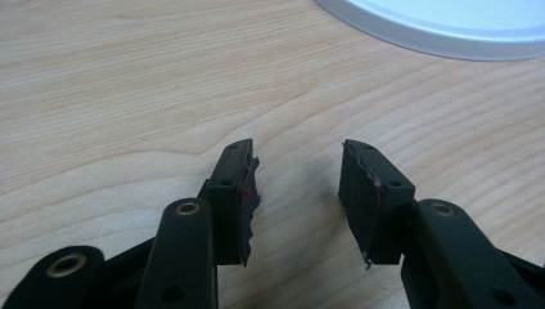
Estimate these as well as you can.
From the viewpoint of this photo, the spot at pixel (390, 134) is 12.6cm away.
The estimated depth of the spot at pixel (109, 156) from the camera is 11.9cm.
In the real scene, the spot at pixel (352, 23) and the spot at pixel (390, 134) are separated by 7.7cm, point to point.
